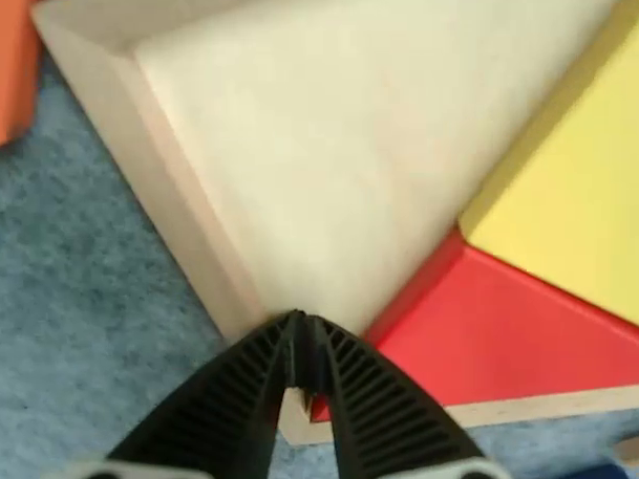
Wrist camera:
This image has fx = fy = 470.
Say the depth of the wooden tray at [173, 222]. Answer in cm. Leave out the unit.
9.3

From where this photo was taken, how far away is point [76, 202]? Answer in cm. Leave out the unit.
10.3

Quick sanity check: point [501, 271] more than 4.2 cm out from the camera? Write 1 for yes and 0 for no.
1

